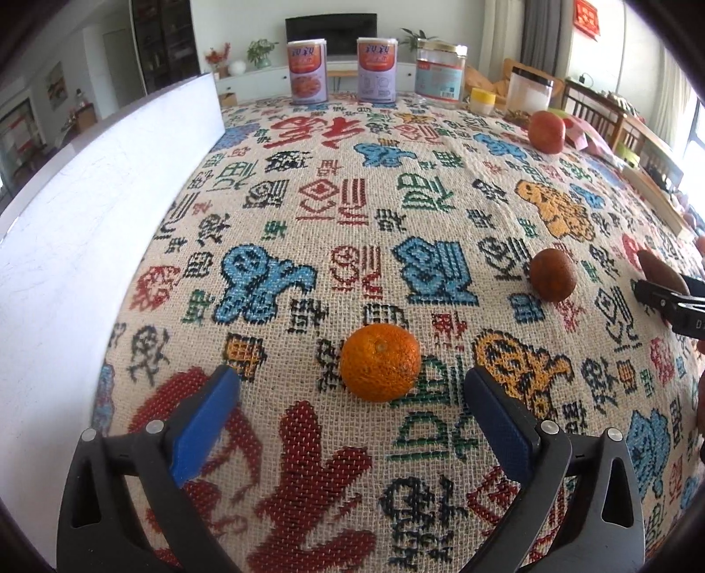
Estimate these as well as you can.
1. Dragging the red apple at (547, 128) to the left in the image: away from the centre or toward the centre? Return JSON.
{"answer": "toward the centre"}
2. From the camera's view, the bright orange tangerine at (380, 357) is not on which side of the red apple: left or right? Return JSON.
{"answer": "right"}
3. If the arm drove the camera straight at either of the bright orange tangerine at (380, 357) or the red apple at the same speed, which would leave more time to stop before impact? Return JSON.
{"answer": "the red apple"}
